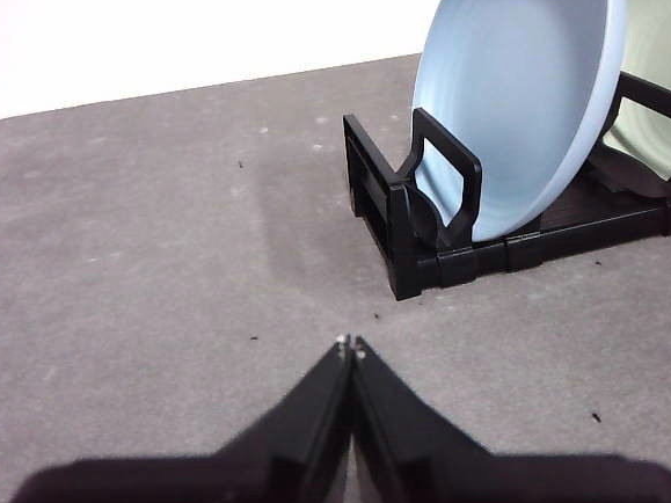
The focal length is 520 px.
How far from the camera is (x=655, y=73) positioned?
395 mm

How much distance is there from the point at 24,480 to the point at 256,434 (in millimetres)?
220

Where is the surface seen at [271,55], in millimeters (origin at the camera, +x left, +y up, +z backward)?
(87, 268, -721)

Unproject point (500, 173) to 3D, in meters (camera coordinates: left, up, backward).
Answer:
(-0.104, 0.050, -0.331)

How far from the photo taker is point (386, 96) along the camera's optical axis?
611 mm

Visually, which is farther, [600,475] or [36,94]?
[36,94]

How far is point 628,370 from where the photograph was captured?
25.7cm

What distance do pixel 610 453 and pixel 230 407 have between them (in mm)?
176

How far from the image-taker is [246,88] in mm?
691

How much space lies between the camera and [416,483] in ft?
0.200

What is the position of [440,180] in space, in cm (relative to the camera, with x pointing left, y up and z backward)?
(-7.7, 5.2, -38.3)

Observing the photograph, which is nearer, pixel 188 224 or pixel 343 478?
pixel 343 478

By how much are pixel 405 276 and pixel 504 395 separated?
0.092 m

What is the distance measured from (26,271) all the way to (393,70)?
0.495 meters

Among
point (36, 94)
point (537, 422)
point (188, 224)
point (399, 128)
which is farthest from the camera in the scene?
point (36, 94)

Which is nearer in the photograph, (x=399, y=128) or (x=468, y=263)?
(x=468, y=263)

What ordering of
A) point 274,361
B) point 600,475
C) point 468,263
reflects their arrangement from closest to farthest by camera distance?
1. point 600,475
2. point 274,361
3. point 468,263

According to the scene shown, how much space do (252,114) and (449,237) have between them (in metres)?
0.367

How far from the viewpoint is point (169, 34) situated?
685 mm

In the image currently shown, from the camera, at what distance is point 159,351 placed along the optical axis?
0.997 ft

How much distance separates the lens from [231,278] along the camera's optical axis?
1.162 feet

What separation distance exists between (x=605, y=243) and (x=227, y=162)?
0.337 metres

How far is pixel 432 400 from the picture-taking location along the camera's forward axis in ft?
0.840
